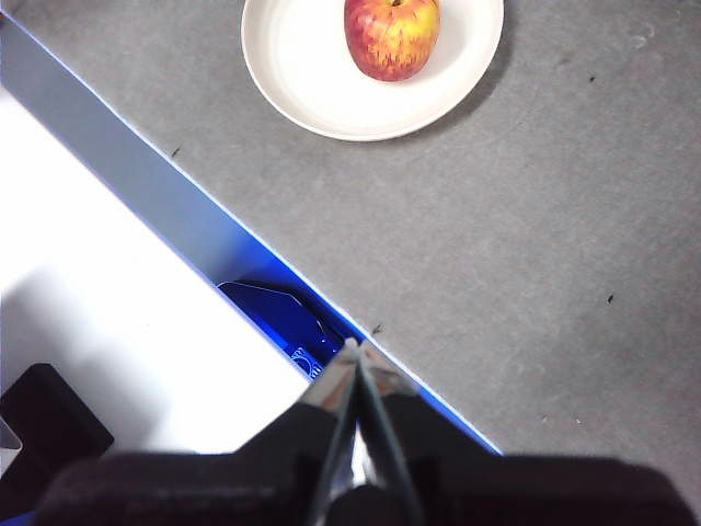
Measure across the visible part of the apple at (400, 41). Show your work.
True span: about 6.3 cm
Endpoints: (346, 41), (436, 41)
Apparent span = 436 - 346 = 90 px
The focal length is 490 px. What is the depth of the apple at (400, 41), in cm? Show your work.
Distance from the camera = focal length * true span / apparent span = 490 * 6.3 / 90 = 34.3 cm
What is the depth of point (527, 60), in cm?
38.3
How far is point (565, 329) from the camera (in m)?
0.34
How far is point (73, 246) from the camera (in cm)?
39.3
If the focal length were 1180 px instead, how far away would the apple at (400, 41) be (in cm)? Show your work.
Distance from the camera = focal length * true span / apparent span = 1180 * 6.3 / 90 = 82.6 cm
